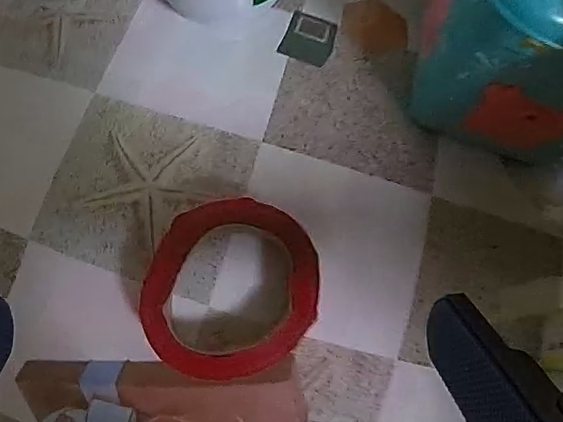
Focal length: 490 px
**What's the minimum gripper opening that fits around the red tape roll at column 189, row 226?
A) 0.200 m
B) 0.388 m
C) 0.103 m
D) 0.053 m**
D

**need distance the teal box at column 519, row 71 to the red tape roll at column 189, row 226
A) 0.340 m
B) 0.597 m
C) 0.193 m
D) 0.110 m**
D

